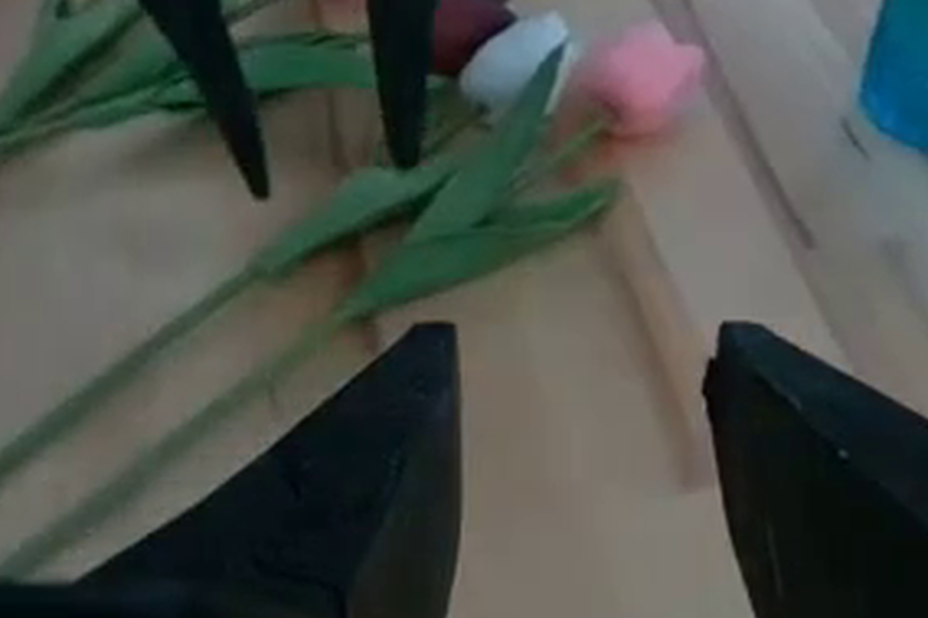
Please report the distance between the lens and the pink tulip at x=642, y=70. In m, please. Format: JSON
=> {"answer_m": 0.365}
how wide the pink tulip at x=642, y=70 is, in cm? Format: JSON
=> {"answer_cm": 3.7}
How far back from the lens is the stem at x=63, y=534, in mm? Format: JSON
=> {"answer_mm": 254}
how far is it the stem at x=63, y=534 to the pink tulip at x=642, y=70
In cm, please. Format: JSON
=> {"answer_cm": 22.6}
